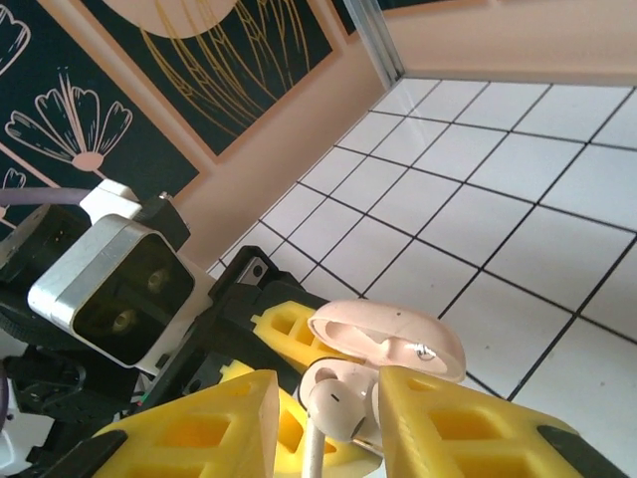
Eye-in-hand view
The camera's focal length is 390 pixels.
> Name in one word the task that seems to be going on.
Grasping
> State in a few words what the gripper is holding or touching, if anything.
A white earbud by its case
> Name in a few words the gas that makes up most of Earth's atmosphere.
Nitrogen gas
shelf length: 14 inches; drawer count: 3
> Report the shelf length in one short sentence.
The shelf is 14 inches long.
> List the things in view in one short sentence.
There are yellow gripper fingers, an open pink earbud case, an earbud, a camera-like device, white tiles and dark panels with floral drawings.
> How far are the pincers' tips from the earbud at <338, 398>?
Straight-line range from the fingertips to the earbud at <338, 398>: 31 millimetres.
